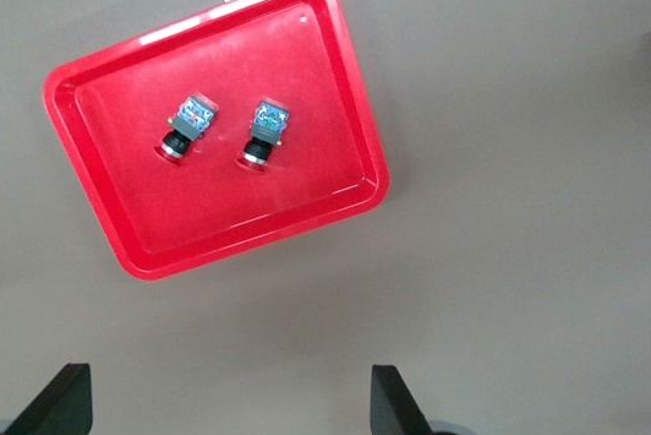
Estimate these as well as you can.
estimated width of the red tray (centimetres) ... 33
